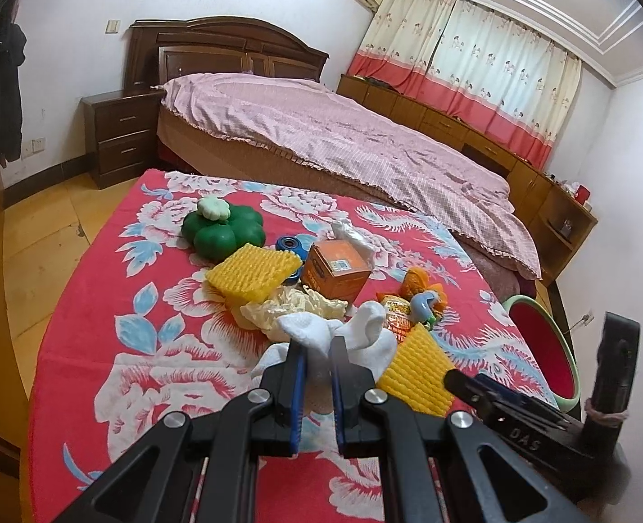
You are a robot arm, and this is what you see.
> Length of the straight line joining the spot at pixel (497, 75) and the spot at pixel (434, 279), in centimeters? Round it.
336
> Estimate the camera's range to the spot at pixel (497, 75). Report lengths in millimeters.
2137
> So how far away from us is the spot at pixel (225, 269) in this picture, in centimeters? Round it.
23
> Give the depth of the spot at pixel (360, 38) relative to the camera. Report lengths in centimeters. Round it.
260
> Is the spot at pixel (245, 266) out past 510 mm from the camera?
No
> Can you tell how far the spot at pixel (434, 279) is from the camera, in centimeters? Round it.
36
